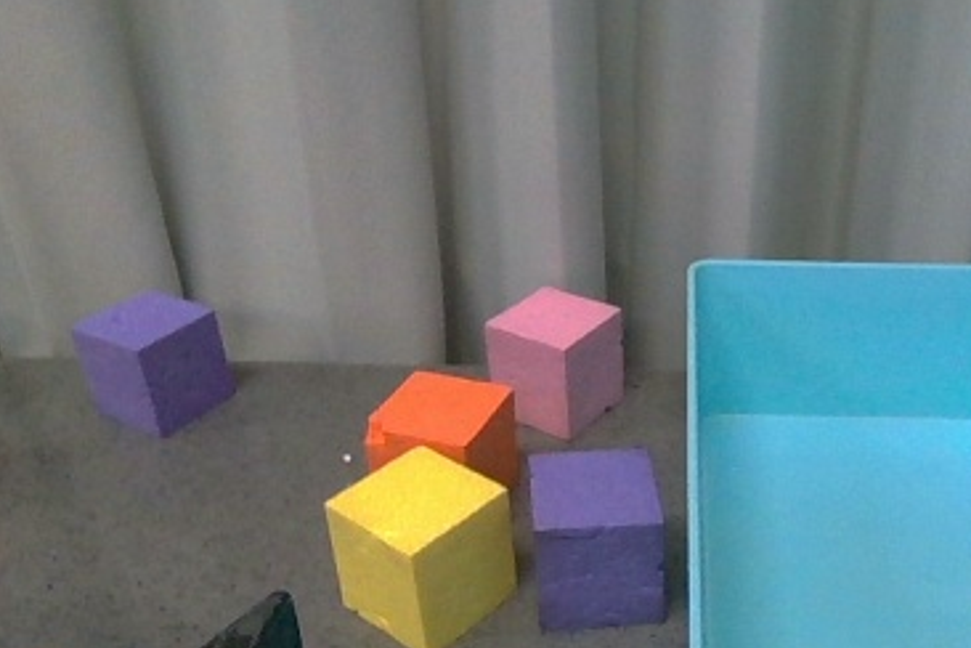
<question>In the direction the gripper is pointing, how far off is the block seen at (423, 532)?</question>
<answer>0.284 m in the pointing direction.</answer>
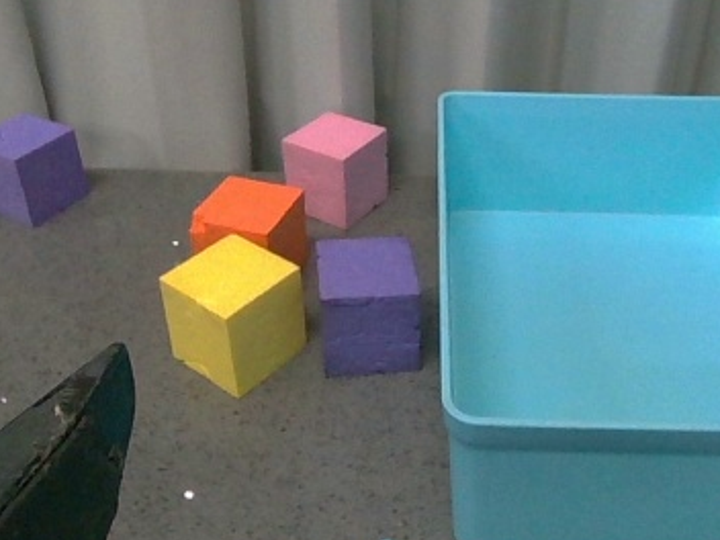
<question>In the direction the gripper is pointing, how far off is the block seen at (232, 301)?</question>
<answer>0.284 m in the pointing direction.</answer>
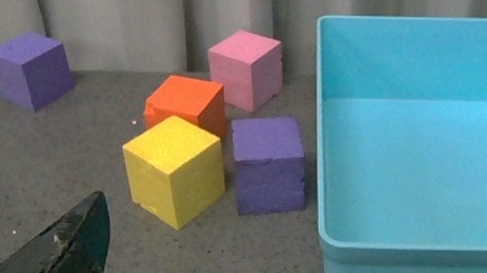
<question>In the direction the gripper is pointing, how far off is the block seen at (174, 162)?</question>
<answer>0.284 m in the pointing direction.</answer>
